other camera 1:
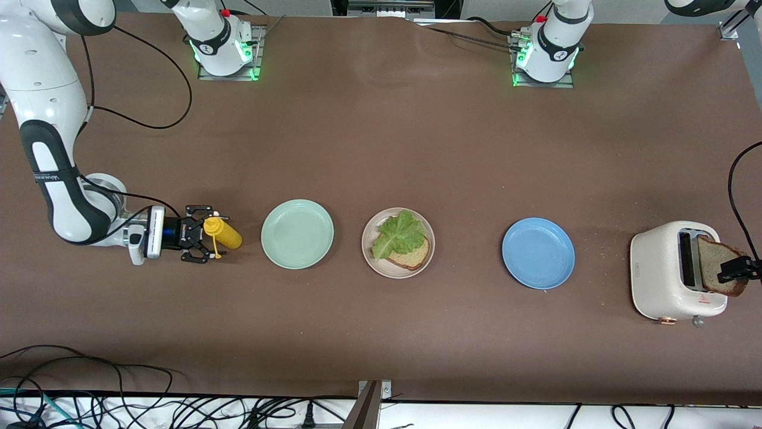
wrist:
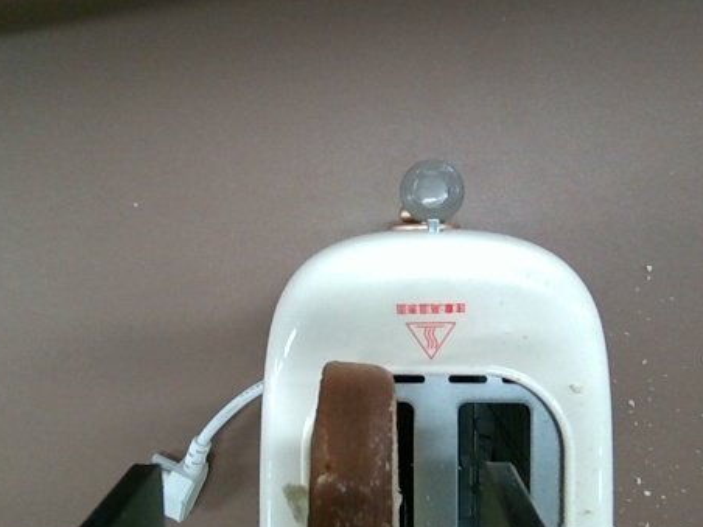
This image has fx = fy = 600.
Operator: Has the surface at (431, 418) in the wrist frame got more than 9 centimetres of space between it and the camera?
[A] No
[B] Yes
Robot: [B] Yes
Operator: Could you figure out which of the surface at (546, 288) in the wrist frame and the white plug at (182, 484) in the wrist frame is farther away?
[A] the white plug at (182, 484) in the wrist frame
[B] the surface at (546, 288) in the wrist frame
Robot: [A] the white plug at (182, 484) in the wrist frame
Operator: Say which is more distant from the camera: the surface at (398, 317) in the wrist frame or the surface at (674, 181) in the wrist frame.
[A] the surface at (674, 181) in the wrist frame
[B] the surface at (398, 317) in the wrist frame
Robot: [A] the surface at (674, 181) in the wrist frame
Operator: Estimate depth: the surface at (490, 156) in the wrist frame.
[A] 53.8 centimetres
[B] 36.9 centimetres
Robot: [B] 36.9 centimetres
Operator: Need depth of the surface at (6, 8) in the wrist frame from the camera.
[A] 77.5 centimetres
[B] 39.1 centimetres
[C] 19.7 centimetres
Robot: [B] 39.1 centimetres
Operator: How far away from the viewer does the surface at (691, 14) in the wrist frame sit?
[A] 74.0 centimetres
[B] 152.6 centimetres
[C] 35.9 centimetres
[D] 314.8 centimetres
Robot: [C] 35.9 centimetres
